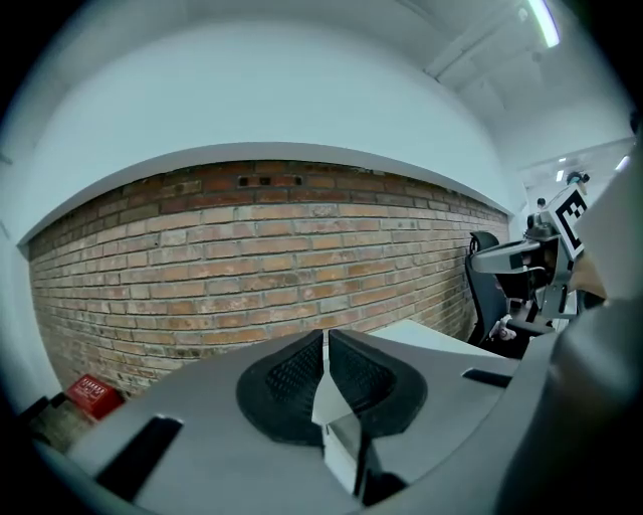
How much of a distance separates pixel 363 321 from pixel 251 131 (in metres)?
0.746

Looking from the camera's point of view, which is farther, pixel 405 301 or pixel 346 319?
pixel 405 301

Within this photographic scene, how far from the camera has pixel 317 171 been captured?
1.732 feet

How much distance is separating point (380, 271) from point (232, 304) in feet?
1.830

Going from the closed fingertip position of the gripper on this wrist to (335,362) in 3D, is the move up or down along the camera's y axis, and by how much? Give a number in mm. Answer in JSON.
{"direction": "down", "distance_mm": 22}

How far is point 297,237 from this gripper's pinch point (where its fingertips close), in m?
0.422

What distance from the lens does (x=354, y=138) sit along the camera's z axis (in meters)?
0.419

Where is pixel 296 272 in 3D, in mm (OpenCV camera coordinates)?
(-87, 50, 501)

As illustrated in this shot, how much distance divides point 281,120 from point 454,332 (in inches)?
57.07

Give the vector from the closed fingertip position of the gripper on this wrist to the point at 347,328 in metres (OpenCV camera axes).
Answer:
(0.085, 0.221, 0.439)

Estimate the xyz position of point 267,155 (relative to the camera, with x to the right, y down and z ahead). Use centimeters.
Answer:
(-17.2, -31.8, 40.6)

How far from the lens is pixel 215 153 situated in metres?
0.335

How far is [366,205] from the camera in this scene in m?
0.585

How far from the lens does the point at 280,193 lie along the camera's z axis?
48.8 cm

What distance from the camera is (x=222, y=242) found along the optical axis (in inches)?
16.99

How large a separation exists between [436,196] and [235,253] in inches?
40.92

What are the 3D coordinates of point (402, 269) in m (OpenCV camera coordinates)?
(0.356, 0.053, 0.633)

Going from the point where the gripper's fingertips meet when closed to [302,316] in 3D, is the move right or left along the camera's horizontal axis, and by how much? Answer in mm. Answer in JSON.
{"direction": "left", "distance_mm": 77}

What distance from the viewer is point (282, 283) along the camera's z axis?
0.486m

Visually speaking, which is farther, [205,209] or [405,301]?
[405,301]

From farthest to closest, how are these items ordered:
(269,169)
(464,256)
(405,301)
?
(464,256) > (405,301) > (269,169)

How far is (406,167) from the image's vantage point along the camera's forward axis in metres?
0.525

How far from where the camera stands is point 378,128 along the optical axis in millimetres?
453

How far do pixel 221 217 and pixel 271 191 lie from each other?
188 mm

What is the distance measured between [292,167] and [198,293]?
0.539m

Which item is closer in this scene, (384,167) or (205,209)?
(205,209)

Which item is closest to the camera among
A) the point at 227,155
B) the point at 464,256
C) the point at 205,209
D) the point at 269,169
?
the point at 227,155
